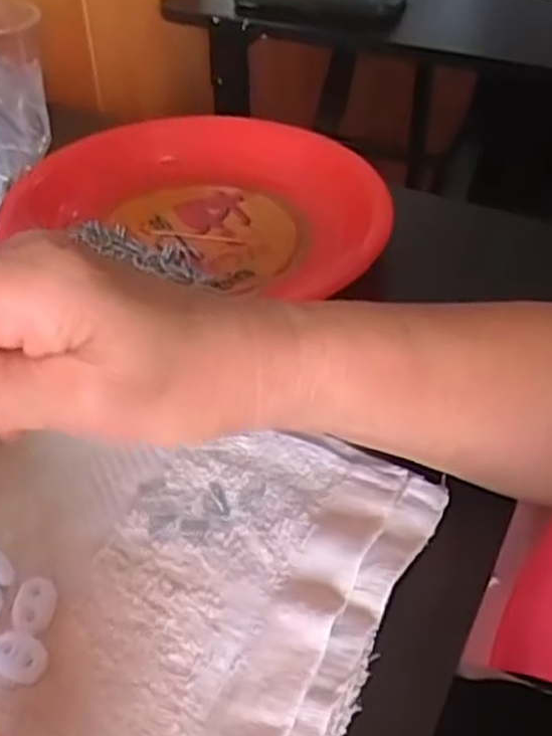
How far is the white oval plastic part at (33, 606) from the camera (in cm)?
29.2
